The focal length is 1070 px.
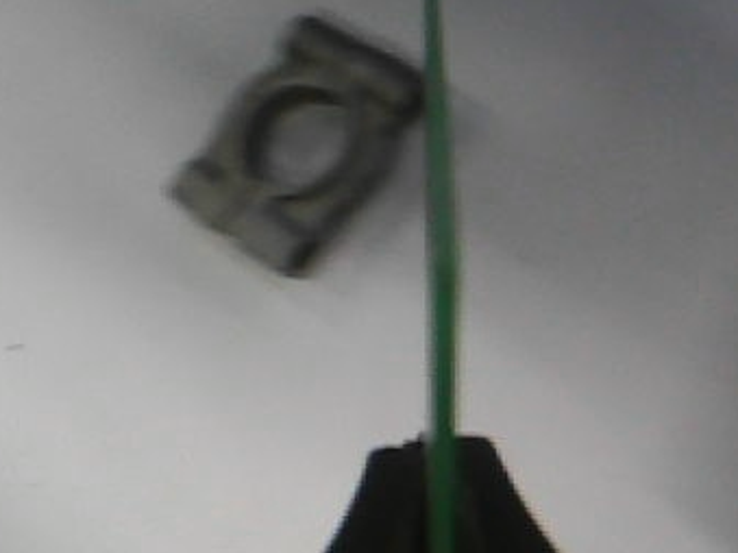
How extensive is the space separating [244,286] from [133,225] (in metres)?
0.04

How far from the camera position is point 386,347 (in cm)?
23.5

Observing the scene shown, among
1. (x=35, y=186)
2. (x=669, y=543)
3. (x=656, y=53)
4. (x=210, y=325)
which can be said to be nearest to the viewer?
(x=669, y=543)

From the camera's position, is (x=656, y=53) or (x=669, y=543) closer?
(x=669, y=543)

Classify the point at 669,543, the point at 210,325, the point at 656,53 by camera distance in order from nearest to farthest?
the point at 669,543, the point at 656,53, the point at 210,325

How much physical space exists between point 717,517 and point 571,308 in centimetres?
4.9

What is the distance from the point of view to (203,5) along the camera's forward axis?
0.27 meters

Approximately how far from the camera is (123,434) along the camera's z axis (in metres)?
0.25

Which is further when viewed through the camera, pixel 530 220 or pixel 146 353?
pixel 146 353

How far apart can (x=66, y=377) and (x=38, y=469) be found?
2.2cm

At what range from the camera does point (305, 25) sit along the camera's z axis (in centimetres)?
24.9

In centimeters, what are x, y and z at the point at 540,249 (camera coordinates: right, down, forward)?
(3.7, -0.6, 22.8)

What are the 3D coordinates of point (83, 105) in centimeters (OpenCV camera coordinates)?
(-7.3, -4.4, 27.8)

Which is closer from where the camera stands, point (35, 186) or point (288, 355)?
point (288, 355)

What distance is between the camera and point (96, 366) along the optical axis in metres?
0.26

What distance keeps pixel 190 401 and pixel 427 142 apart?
0.08 meters

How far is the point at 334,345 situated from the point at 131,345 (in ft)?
0.17

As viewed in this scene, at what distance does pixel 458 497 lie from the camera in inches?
3.90

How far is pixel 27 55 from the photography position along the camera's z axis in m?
0.29

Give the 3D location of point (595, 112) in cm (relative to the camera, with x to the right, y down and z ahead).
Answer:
(4.9, -3.6, 23.0)

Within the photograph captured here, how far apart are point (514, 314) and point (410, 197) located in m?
0.04

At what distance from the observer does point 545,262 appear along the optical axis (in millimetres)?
227

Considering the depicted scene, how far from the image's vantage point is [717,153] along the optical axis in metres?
0.22
